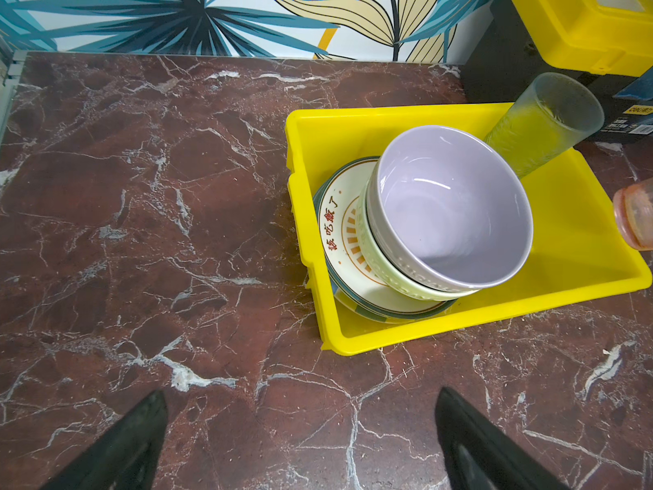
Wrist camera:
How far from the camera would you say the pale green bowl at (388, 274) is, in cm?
Approximately 27.0 centimeters.

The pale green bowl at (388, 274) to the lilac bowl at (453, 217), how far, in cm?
Approximately 11.2 centimeters.

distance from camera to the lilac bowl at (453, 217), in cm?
Approximately 32.2 centimeters.

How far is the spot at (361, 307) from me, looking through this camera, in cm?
Approximately 31.2 centimeters.

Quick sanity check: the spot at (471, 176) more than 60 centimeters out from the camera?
No.

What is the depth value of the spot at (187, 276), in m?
Approximately 0.311 meters.

